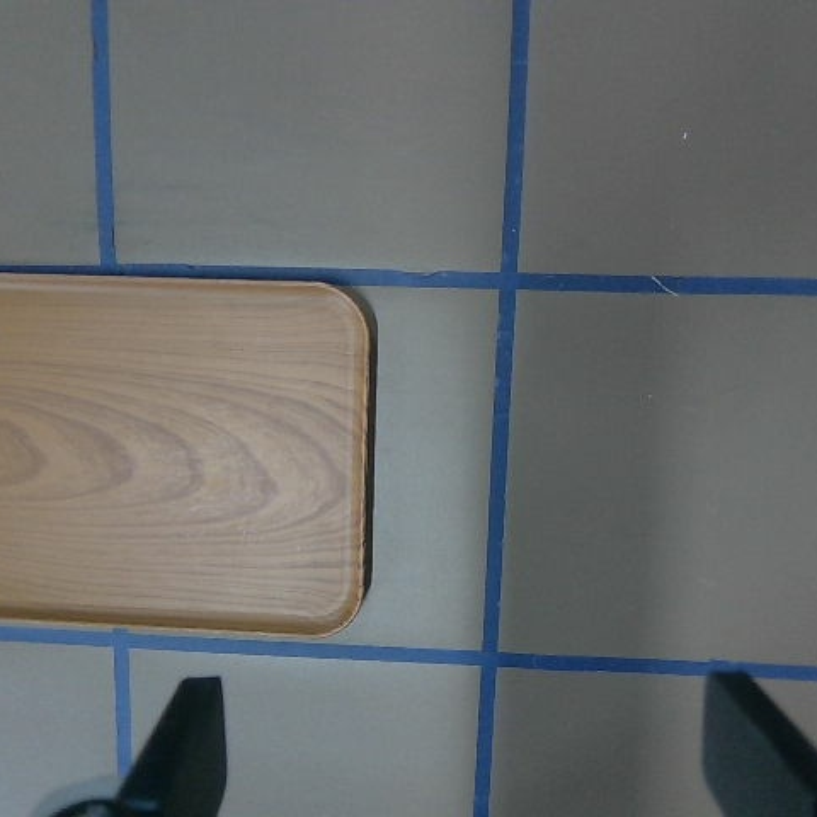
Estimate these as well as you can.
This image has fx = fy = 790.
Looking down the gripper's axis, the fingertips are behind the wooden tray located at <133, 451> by 13.2 inches.
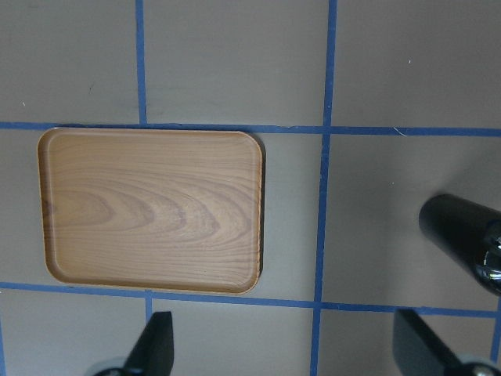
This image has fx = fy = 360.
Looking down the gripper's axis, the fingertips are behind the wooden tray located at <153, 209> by 13.4 inches.
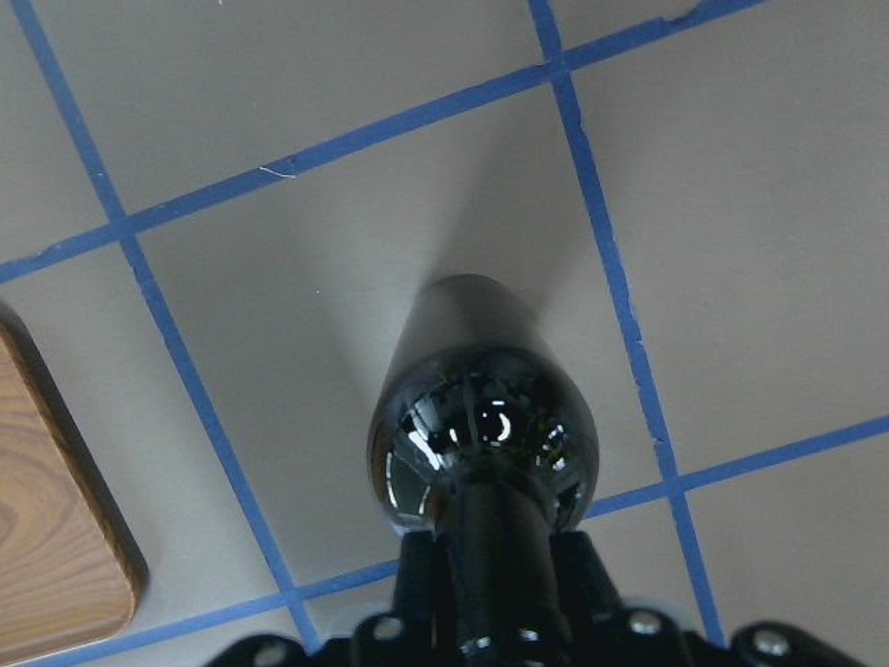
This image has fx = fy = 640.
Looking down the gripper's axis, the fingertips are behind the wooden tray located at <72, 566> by 8.9 inches.
